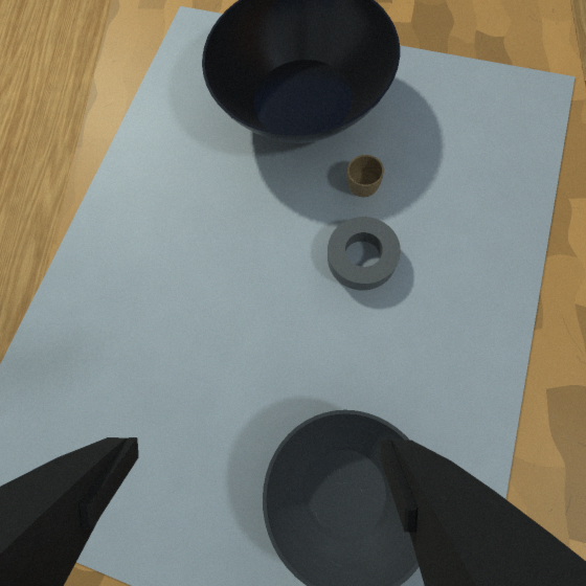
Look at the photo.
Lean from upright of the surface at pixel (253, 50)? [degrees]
roughly 36 deg
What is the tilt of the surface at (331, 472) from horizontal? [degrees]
roughly 0 deg
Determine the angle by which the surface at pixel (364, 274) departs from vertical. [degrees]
roughly 90 deg
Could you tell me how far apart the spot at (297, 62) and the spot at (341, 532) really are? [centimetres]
roughly 44.1 centimetres
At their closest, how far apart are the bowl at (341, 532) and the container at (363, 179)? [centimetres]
roughly 19.5 centimetres
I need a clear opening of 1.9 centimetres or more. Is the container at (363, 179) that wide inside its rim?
yes
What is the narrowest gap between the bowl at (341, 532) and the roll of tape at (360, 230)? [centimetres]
roughly 10.6 centimetres
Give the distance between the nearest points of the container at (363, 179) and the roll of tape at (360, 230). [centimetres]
roughly 2.8 centimetres
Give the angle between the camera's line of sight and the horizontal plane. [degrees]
roughly 72 deg
